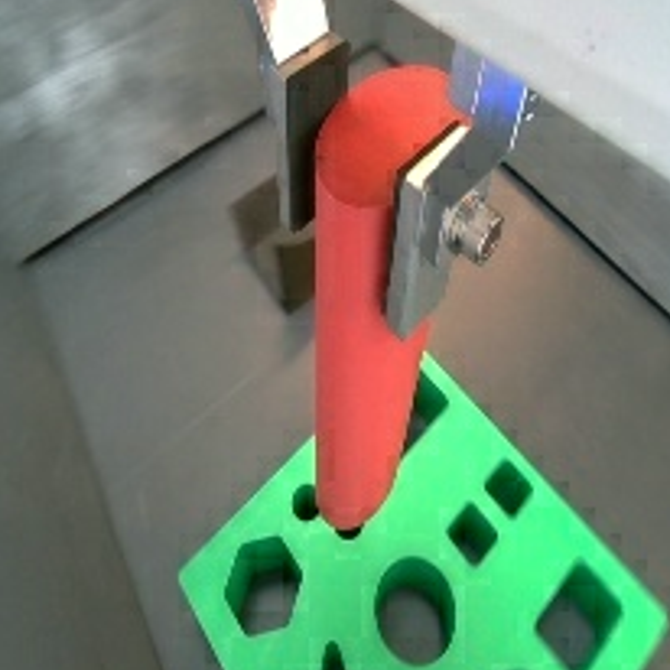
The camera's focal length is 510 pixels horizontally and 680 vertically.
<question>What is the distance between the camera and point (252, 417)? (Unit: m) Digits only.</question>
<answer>0.457</answer>
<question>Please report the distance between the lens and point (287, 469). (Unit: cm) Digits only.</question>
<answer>37.8</answer>
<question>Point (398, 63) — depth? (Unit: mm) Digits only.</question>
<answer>692</answer>
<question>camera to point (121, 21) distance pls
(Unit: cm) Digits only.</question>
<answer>58.4</answer>
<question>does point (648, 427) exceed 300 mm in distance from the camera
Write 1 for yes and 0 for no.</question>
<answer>1</answer>
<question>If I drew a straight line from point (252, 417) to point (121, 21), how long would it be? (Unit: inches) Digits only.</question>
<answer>15.3</answer>
